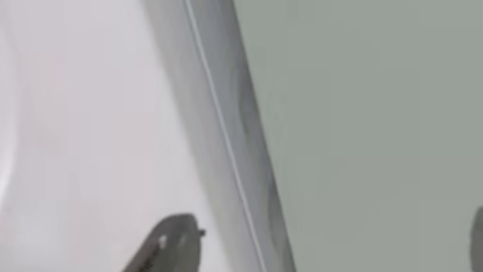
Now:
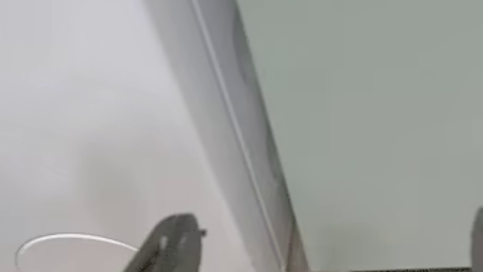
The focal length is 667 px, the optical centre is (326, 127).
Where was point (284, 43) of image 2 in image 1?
[315, 222]
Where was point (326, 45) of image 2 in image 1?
[348, 224]
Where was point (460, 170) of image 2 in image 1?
out of view
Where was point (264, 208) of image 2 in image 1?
out of view
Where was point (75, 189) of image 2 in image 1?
out of view
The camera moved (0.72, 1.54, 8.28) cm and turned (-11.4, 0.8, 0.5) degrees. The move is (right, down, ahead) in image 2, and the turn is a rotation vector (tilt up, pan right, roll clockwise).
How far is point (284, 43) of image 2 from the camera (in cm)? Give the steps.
In image 1: (315, 222)
Lens distortion: small
With the camera's turn undone = (315, 222) rotated by (11.4, -0.8, -0.5) degrees = (306, 89)
Disparity in y = 89 − 43 = 46 px
Pixels from centre = 89 − 127 = -38 px
Depth = (focal length × move down − pixels from centre × move ahead) ÷ disparity = (667 × 1.54 − (-38) × 8.28) ÷ 46 = (1027.18 − (-314.64)) ÷ 46 = 1341.82 ÷ 46 = 29.2 cm
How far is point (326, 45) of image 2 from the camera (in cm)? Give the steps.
In image 1: (348, 224)
Lens distortion: small
With the camera's turn undone = (348, 224) rotated by (11.4, -0.8, -0.5) degrees = (339, 90)
Disparity in y = 90 − 45 = 45 px
Pixels from centre = 90 − 127 = -37 px
Depth = (focal length × move down − pixels from centre × move ahead) ÷ disparity = (667 × 1.54 − (-37) × 8.28) ÷ 45 = (1027.18 − (-306.36)) ÷ 45 = 1333.54 ÷ 45 = 29.6 cm
